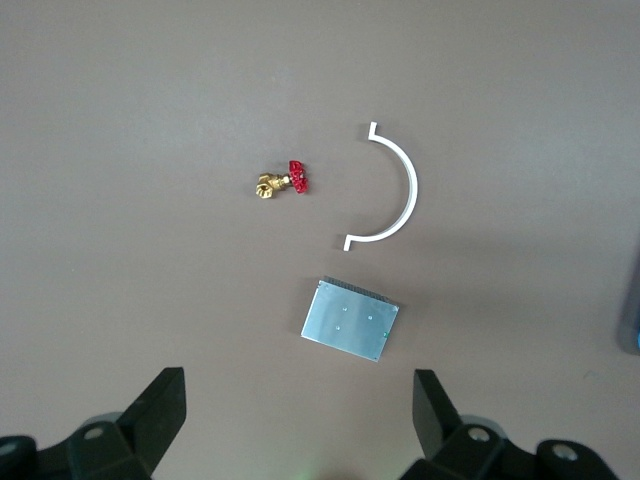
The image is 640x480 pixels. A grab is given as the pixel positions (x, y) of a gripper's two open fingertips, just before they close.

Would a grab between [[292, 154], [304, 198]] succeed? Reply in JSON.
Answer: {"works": true}

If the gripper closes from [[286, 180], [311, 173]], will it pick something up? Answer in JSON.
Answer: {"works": true}

